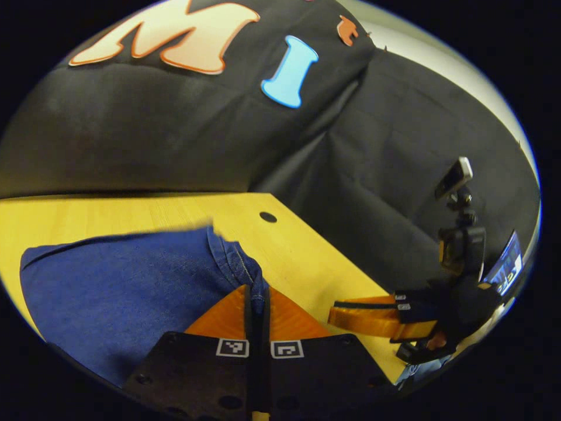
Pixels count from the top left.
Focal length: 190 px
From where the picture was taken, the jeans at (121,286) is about 5 in away.
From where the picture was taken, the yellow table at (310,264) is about 16 in away.
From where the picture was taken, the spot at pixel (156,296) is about 6 in away.
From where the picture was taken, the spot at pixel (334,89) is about 23 in away.
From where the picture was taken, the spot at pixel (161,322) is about 5 in away.
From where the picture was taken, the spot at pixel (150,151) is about 11 in away.
